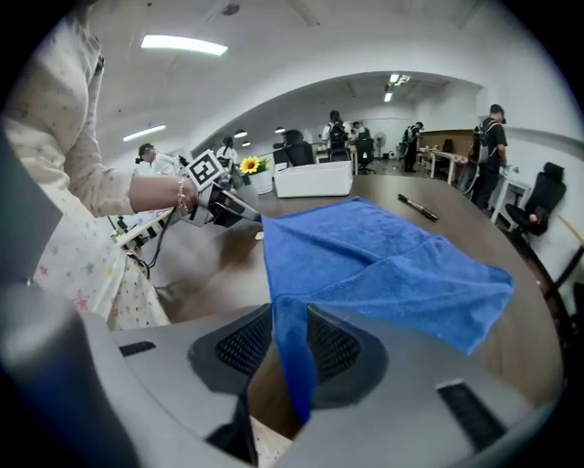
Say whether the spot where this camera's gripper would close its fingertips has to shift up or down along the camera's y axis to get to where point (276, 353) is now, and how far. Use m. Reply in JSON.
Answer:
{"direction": "down", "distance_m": 0.063}

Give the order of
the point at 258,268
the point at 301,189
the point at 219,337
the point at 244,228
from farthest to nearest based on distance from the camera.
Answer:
the point at 301,189 > the point at 244,228 > the point at 258,268 > the point at 219,337

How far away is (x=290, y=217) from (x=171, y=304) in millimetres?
310

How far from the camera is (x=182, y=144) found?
3421 mm

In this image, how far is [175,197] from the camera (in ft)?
0.772

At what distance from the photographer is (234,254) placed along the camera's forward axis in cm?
26.4

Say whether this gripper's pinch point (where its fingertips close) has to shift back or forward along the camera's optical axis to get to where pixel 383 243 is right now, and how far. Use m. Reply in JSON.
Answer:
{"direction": "forward", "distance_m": 0.075}

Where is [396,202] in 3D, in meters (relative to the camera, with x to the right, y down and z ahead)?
(0.279, -0.095, 0.310)

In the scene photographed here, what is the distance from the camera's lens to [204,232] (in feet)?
1.313

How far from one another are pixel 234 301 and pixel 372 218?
0.917 ft

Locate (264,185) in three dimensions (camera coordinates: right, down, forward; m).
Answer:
(-0.126, -0.243, 0.604)

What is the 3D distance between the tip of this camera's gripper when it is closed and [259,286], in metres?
0.090

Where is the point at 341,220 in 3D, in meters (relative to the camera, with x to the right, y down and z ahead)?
(0.101, -0.035, 0.267)

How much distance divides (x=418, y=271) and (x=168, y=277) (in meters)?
0.449

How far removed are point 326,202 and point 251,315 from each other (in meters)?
0.367

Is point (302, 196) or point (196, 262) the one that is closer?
point (196, 262)

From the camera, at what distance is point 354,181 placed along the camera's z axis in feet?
1.737

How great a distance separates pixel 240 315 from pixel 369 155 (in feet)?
14.033

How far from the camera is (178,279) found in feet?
0.753

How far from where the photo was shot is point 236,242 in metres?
0.301

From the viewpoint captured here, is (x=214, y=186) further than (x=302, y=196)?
No

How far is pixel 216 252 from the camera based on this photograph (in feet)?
0.929

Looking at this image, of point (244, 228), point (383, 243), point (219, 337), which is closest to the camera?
point (219, 337)

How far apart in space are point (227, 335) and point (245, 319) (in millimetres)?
20

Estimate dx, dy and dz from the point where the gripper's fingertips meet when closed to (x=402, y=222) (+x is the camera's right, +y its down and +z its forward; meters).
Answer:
(0.226, -0.083, 0.121)

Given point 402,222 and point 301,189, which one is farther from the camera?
point 301,189

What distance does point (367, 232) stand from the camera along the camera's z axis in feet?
0.697
